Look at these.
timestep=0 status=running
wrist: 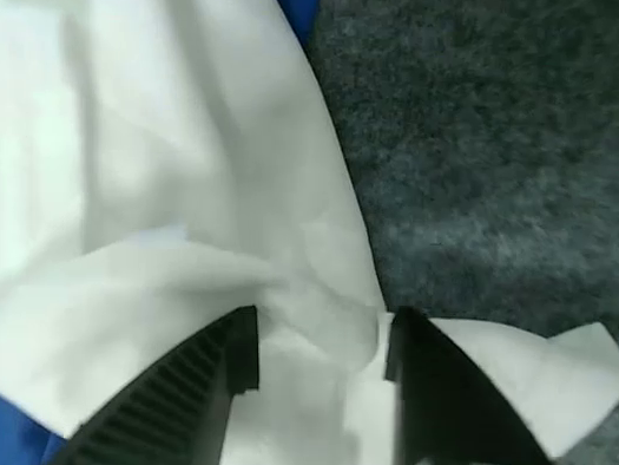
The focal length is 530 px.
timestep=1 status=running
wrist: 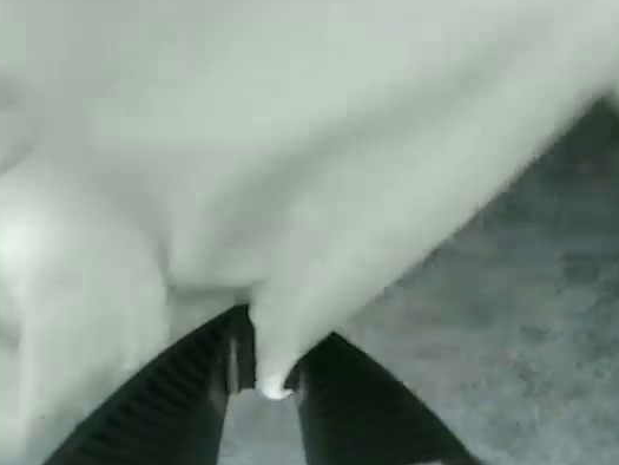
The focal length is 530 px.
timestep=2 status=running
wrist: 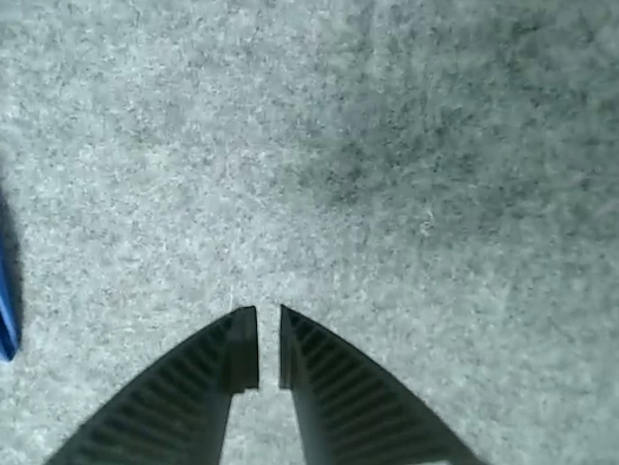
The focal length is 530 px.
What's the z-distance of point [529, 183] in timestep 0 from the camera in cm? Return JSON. {"result_cm": 14.3}
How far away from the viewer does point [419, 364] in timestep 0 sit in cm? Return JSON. {"result_cm": 10.8}
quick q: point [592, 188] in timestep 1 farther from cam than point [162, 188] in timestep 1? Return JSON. {"result": false}
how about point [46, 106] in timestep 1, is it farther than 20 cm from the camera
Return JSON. {"result": false}
